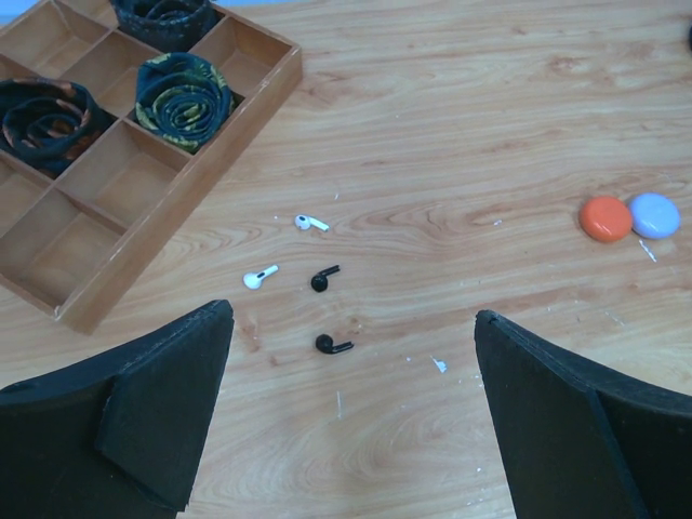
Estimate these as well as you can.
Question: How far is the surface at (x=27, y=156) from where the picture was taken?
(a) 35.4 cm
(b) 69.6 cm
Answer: a

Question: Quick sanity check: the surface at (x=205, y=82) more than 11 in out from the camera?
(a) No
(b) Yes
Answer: b

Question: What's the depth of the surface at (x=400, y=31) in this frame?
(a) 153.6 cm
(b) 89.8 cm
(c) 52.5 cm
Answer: c

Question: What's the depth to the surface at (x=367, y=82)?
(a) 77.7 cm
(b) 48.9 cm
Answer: b

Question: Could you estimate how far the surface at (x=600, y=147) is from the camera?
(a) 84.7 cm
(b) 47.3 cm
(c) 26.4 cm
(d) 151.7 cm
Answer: b

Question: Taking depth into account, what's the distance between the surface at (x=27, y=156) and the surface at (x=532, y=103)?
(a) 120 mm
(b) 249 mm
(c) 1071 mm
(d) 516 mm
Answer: d

